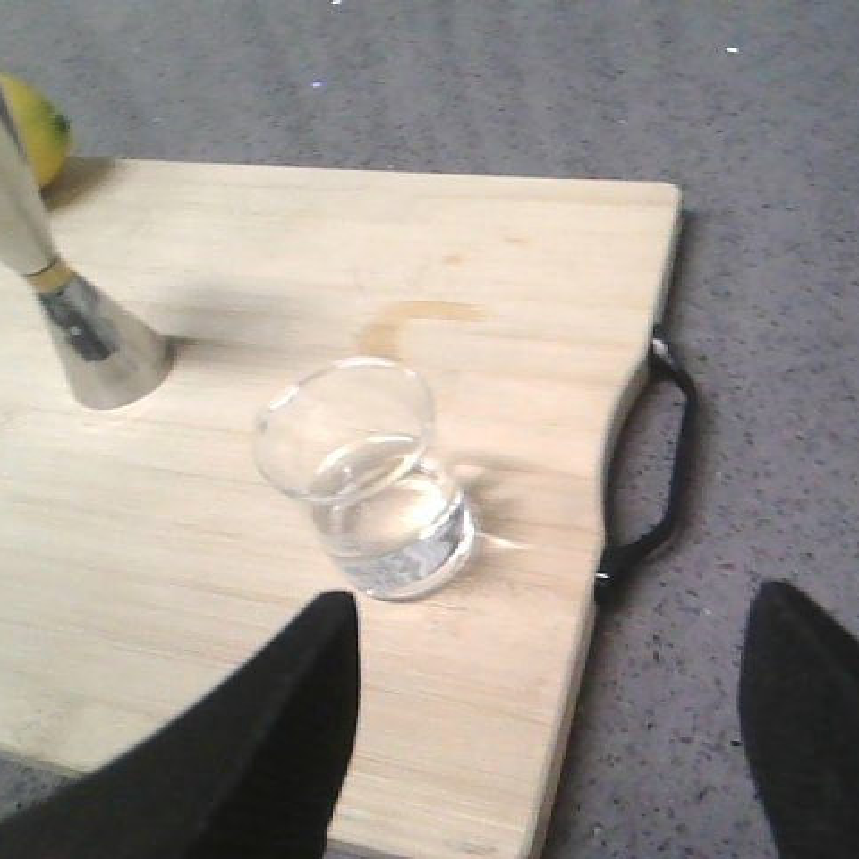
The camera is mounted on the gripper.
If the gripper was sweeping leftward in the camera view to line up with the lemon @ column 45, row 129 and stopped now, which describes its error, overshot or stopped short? Stopped short.
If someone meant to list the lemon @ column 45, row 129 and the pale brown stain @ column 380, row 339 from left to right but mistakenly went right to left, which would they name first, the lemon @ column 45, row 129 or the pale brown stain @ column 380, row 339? The pale brown stain.
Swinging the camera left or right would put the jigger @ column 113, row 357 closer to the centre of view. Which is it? Left.
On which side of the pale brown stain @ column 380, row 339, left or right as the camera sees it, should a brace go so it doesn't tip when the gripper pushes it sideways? Left.
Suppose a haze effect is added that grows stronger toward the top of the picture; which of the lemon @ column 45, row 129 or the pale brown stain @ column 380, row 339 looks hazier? The lemon.
